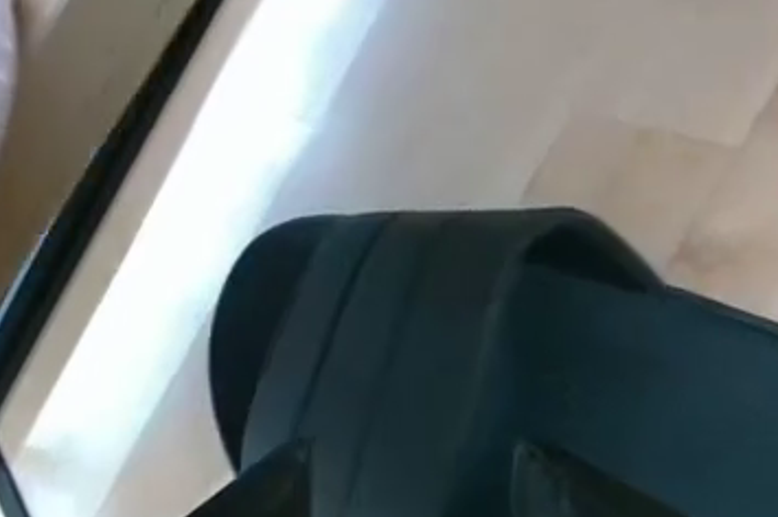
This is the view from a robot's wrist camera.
How far off is the black slide at pixel x=564, y=406 from whoever took this picture? Write numbers in words.
sixteen centimetres
The black slide at pixel x=564, y=406 is on the left or the right of the end effector?
right
